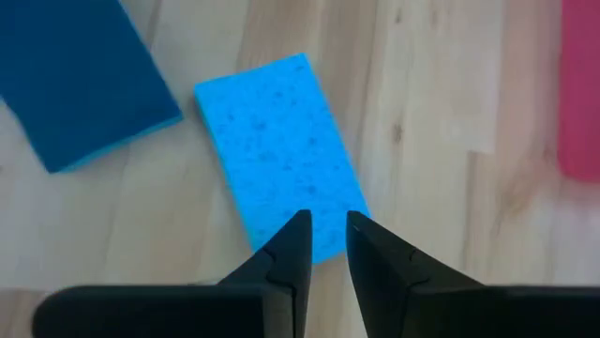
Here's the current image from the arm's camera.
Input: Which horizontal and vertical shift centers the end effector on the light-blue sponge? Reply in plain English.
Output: Jog 0.021 m left and 0.007 m up.
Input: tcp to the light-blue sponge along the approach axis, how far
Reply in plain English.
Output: About 0.065 m.
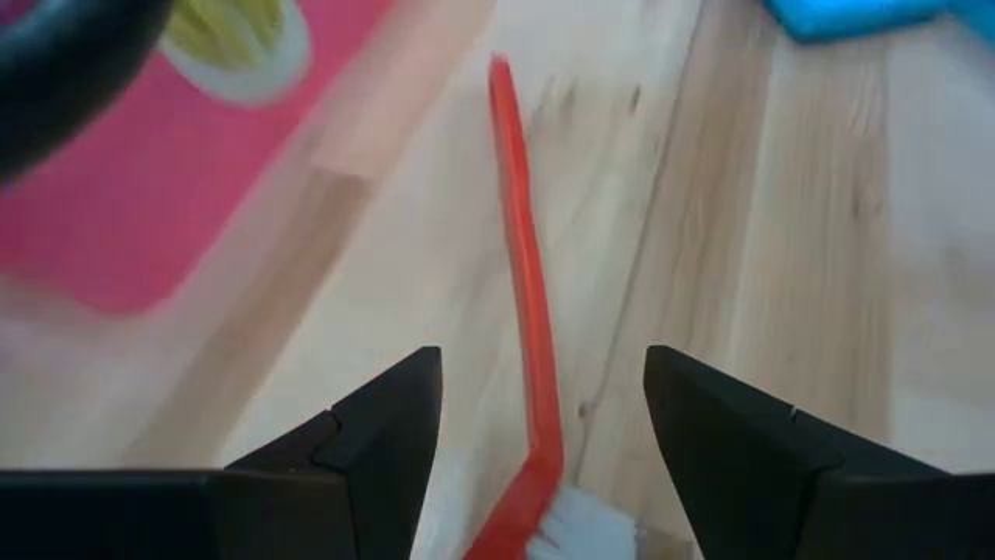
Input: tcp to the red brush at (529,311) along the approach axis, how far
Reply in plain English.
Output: About 0.051 m.
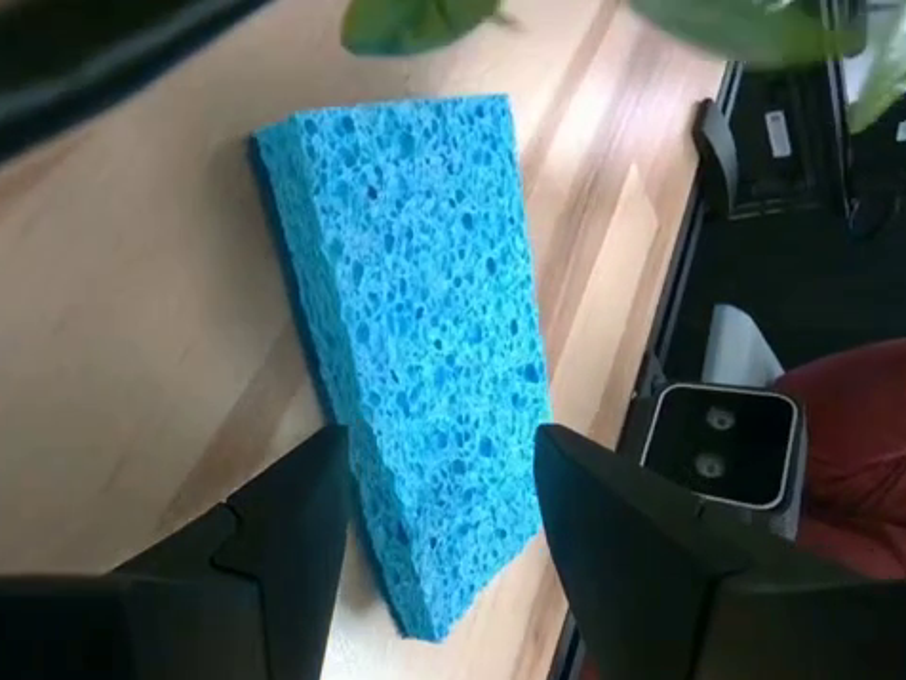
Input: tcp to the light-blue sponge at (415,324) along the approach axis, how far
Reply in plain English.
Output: About 0.016 m.
